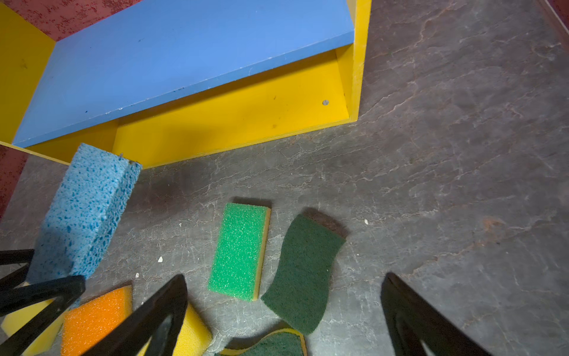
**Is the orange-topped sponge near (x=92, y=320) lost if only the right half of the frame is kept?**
yes

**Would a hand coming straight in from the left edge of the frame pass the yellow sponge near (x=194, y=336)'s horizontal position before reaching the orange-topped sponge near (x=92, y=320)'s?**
no

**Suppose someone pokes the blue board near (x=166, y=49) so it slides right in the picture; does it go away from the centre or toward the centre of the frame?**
toward the centre

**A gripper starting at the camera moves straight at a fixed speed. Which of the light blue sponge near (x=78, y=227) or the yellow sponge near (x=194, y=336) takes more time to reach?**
the yellow sponge

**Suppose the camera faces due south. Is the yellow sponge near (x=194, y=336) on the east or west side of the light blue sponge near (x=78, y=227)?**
west

